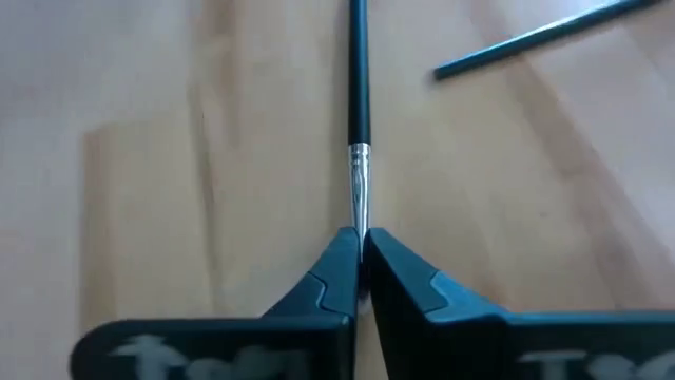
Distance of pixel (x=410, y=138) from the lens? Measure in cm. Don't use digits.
thirteen centimetres

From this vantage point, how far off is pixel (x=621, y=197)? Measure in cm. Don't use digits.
twelve centimetres

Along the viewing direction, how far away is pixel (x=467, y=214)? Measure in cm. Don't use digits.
twelve centimetres

